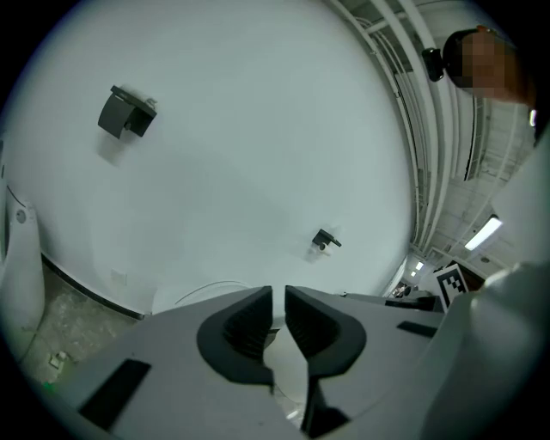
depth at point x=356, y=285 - 151.0 centimetres
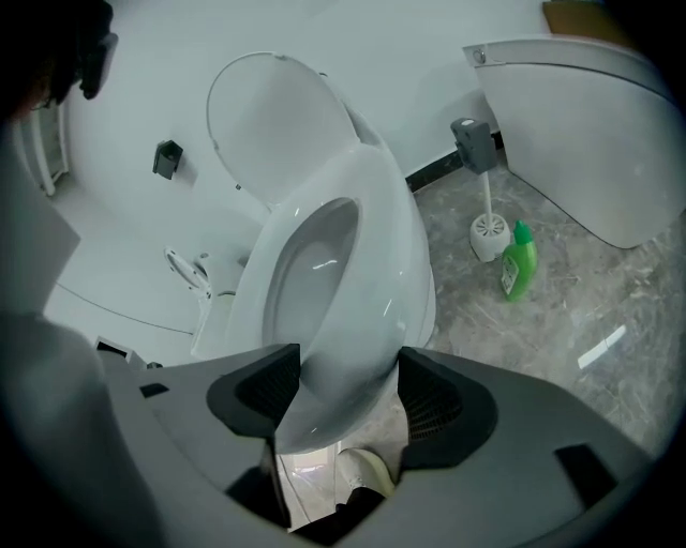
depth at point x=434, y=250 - 52.6 centimetres
